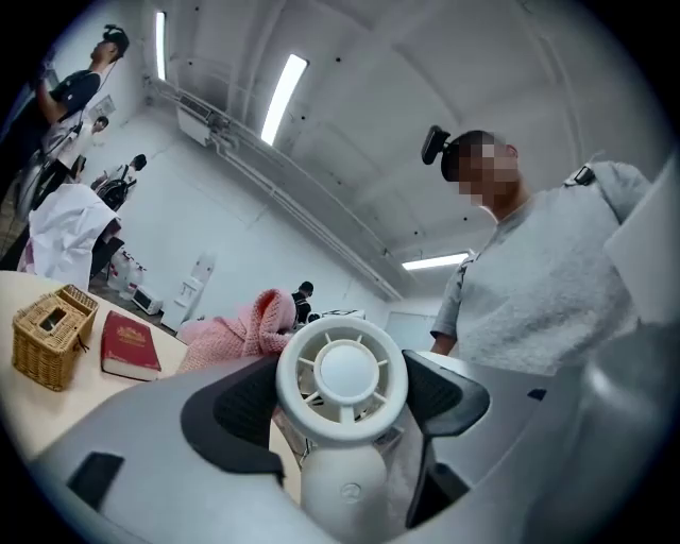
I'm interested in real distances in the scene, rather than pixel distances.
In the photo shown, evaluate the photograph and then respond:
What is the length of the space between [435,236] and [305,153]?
3093mm

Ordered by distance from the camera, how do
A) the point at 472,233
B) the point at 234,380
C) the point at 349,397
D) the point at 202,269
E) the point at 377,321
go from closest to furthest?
the point at 234,380 < the point at 349,397 < the point at 202,269 < the point at 472,233 < the point at 377,321

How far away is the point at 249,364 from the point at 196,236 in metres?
3.215

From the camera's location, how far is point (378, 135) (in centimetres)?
188.5

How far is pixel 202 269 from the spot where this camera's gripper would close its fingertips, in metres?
2.974

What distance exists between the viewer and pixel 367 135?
1948 mm

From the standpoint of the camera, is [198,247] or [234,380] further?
[198,247]

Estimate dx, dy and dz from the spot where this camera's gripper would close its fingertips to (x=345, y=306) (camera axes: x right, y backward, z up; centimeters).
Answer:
(14.9, -359.0, -67.3)

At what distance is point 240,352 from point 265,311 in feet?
0.114

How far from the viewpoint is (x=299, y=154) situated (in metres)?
2.666

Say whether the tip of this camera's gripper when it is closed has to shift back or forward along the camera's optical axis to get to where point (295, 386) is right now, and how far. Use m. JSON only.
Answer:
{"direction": "back", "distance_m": 0.027}

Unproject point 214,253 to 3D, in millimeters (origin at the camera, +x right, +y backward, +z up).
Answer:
(-2114, -2312, 375)

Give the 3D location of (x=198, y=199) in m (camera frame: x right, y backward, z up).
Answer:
(-2.509, -2.159, 1.362)

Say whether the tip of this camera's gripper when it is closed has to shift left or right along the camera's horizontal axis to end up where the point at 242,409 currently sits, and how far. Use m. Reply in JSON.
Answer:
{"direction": "left", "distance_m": 0.058}

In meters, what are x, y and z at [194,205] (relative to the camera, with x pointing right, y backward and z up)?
(-2.529, -2.129, 1.231)

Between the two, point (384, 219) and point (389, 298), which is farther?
point (389, 298)

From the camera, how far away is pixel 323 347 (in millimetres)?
98

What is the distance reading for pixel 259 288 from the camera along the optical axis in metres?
2.705

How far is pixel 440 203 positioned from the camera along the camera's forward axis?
7.853 ft

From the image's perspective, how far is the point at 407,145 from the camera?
1840mm

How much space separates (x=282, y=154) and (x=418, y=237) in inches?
121.14

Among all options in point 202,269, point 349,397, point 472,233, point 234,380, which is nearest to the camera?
point 234,380

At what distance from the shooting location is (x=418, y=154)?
1.892 metres

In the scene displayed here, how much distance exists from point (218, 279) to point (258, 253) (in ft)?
2.772

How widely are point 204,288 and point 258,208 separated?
1753 mm

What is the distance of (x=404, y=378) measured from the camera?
0.297ft

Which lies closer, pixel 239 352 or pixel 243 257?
pixel 239 352
